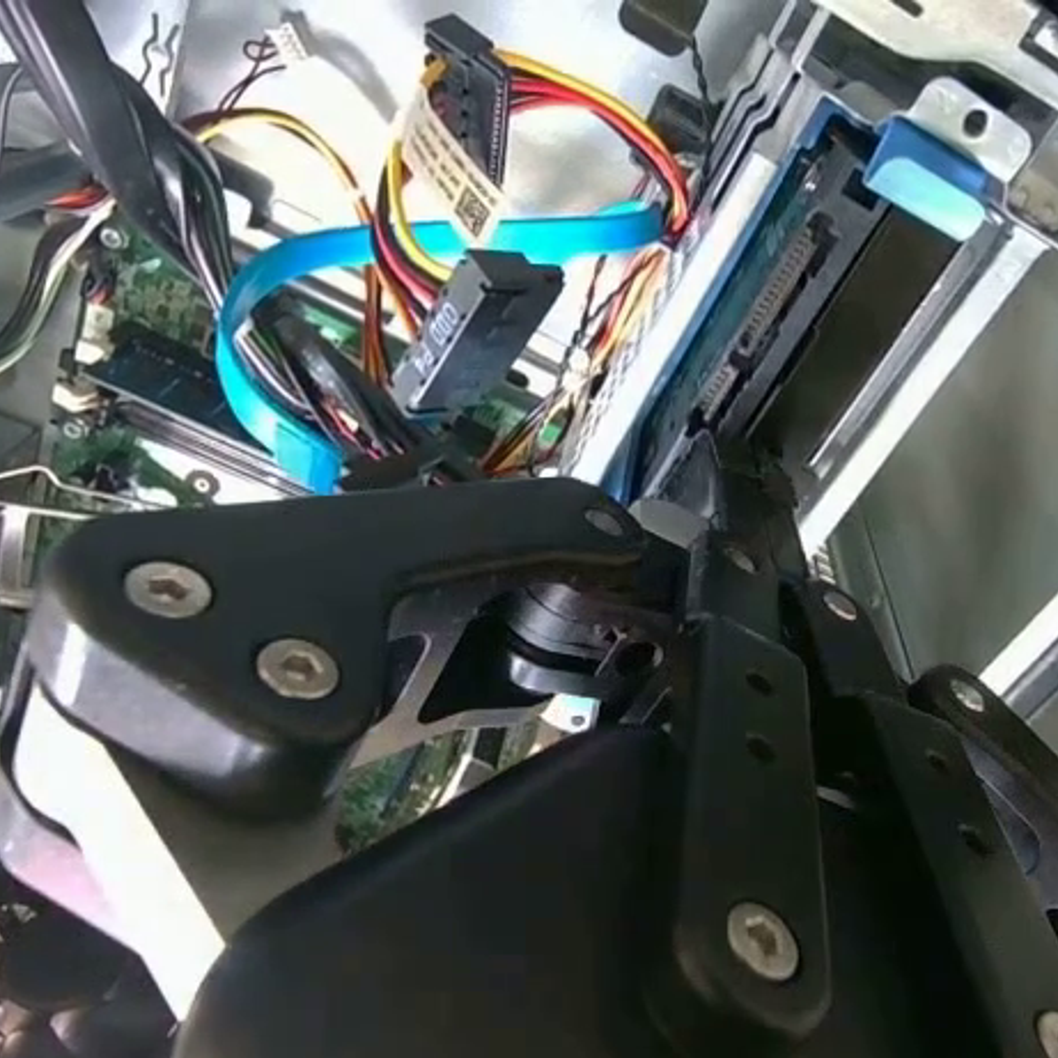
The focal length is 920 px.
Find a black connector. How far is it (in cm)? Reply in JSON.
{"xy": [496, 299], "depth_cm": 11.0}
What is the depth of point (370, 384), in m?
0.24
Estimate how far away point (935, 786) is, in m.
0.09
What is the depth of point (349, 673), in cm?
7.3
